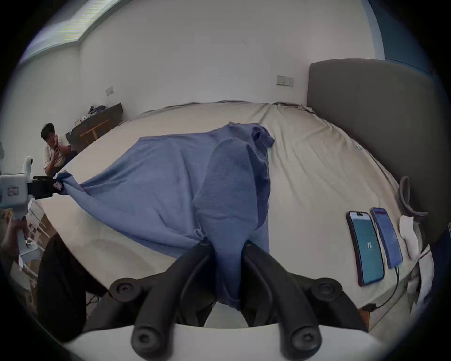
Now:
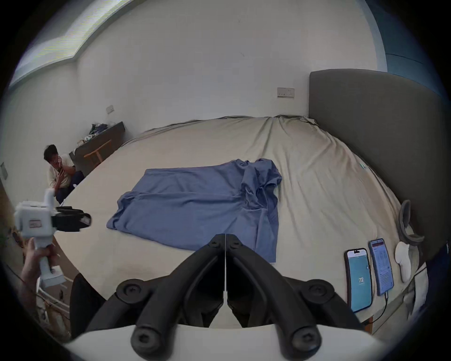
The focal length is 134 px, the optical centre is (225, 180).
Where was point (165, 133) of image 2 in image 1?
[162, 113]
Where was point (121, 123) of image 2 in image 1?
[119, 105]
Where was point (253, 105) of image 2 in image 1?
[252, 91]
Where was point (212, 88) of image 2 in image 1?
[212, 72]
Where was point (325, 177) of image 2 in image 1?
[321, 150]
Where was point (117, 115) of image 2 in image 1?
[116, 96]
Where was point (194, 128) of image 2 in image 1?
[191, 108]
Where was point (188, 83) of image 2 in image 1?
[188, 66]
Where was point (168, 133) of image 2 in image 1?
[164, 113]
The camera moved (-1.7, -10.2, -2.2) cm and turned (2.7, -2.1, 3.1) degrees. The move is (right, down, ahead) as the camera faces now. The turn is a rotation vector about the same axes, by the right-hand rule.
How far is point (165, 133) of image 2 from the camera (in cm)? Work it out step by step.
Same point in image 1: (162, 113)
Lens distortion: too large to triangulate
Estimated depth ≈ 112.4 cm
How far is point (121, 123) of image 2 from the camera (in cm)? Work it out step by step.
Same point in image 1: (119, 105)
Lens distortion: too large to triangulate
Estimated depth ≈ 135.6 cm
